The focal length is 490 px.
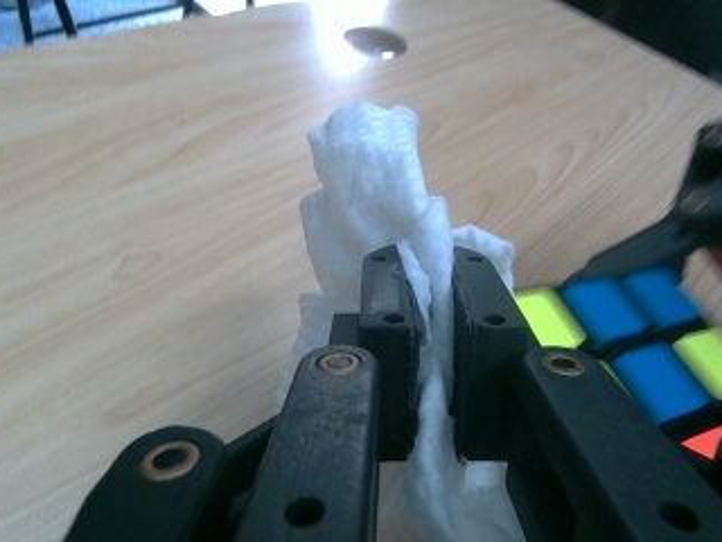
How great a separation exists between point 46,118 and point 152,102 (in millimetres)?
54

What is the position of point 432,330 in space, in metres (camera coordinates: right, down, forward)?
(0.013, 0.011, 0.088)

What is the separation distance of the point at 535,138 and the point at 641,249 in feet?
0.72

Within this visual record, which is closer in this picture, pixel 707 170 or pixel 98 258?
pixel 707 170

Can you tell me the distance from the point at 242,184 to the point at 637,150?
10.59 inches

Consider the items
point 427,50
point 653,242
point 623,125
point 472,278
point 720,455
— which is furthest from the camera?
point 427,50

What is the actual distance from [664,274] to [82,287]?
7.98 inches

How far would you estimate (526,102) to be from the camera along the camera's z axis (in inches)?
13.82

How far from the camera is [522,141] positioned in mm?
318

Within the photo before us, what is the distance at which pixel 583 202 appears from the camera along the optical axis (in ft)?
0.94

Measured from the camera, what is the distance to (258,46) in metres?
0.34

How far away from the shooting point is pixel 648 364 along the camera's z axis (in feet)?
0.31

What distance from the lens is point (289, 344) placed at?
19.5cm

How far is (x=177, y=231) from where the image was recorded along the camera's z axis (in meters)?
0.23

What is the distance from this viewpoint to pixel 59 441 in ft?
0.53

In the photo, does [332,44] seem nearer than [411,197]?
No

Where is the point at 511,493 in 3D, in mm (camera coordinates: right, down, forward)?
(23, 34, 74)

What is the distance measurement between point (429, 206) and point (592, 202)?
0.23 metres

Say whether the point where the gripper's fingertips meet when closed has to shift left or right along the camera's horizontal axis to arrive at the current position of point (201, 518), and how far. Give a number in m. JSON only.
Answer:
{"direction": "left", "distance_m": 0.030}

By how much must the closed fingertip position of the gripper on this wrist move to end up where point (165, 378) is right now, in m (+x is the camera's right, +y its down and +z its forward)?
(-0.084, 0.031, 0.066)

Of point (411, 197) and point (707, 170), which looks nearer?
point (411, 197)

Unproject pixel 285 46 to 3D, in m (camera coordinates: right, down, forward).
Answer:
(-0.053, -0.159, 0.349)

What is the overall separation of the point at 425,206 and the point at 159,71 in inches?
10.73

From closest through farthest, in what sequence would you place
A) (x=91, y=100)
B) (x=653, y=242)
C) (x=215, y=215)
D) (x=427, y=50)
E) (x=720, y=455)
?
(x=720, y=455) < (x=653, y=242) < (x=215, y=215) < (x=91, y=100) < (x=427, y=50)

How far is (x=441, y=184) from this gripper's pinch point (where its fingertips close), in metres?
0.17

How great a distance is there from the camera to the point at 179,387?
0.18m

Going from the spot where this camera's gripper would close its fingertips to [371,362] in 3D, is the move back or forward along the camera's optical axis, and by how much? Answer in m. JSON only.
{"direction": "back", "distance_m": 0.043}
